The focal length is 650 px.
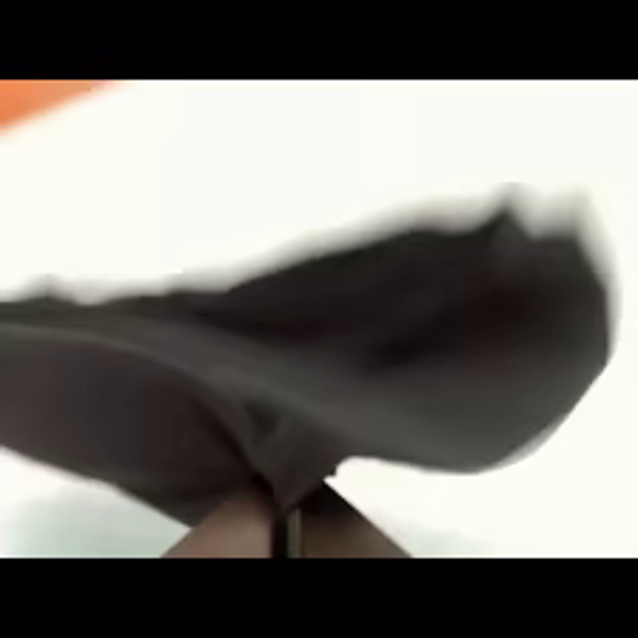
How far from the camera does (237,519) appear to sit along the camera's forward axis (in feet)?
0.488

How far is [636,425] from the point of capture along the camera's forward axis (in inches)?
16.19

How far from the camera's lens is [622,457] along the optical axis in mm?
413

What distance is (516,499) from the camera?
1.441ft

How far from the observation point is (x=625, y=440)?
41.3 centimetres

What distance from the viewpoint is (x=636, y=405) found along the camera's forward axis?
1.355 feet

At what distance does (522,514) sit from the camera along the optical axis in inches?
17.20
